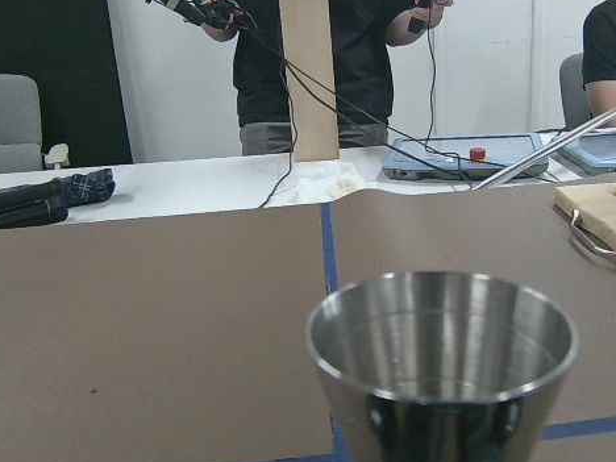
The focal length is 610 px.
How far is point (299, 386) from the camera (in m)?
0.359
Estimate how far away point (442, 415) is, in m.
0.146
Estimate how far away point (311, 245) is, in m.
0.563
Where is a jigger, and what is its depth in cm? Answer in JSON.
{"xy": [444, 366], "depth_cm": 19.8}
